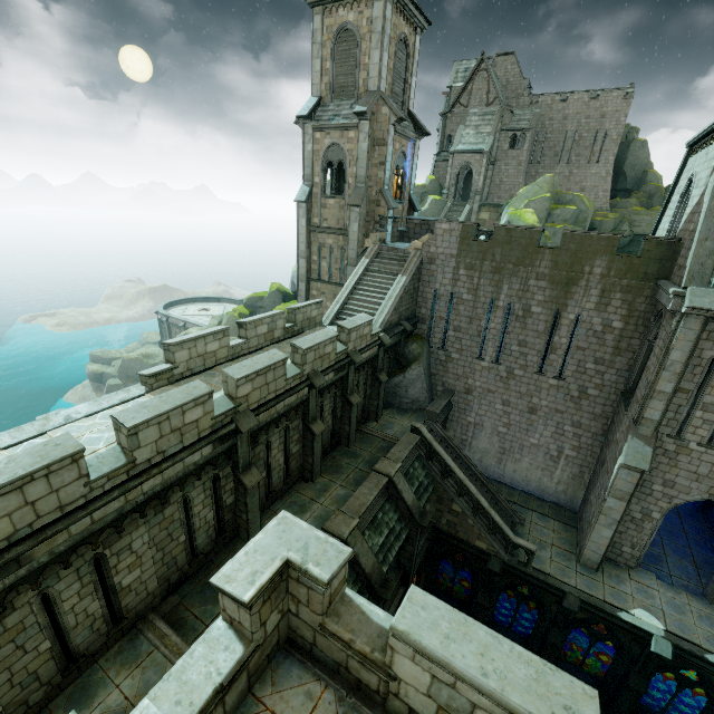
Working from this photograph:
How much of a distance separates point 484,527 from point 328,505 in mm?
8233

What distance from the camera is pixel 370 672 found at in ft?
14.4

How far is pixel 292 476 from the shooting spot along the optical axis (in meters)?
14.2

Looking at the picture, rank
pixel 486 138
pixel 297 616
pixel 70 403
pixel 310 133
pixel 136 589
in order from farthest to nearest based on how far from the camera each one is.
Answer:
pixel 70 403 > pixel 486 138 > pixel 310 133 > pixel 136 589 > pixel 297 616

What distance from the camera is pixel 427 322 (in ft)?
71.9

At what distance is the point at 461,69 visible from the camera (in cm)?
4556

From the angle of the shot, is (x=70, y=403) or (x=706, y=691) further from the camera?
(x=70, y=403)

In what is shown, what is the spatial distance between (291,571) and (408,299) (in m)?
17.5

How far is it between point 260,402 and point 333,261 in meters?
15.9

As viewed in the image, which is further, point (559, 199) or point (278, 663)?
point (559, 199)

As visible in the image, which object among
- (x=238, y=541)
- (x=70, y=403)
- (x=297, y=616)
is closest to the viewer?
(x=297, y=616)

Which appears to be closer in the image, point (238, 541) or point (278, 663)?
point (278, 663)

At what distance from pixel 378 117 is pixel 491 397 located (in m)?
17.8

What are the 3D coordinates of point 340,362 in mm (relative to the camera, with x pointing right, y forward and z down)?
(-669, 14766, 208)

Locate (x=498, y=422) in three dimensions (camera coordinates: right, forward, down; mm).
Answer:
(8345, 21109, 3859)

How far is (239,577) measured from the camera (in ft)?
14.3

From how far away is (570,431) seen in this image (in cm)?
1925

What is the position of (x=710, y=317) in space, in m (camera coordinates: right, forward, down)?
(12.35, 12.48, -1.38)

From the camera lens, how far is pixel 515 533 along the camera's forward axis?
18.2 metres

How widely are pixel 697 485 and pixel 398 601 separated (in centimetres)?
1319

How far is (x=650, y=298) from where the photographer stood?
16.1m

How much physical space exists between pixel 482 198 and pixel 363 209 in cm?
3163

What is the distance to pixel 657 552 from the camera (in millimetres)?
17734
